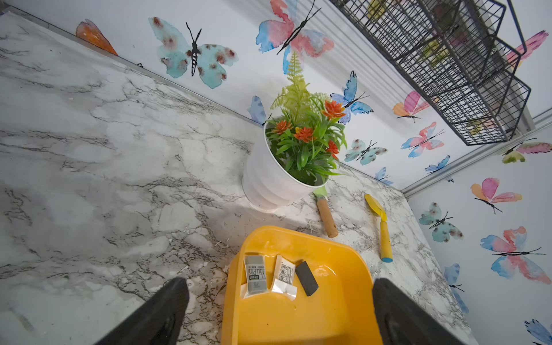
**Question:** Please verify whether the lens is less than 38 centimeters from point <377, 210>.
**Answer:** no

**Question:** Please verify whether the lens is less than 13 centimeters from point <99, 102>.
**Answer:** no

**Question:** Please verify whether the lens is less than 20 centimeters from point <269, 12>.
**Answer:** no

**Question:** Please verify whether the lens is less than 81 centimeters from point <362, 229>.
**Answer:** yes

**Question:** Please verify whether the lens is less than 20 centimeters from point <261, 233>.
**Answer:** no

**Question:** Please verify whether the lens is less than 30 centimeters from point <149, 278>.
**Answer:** yes

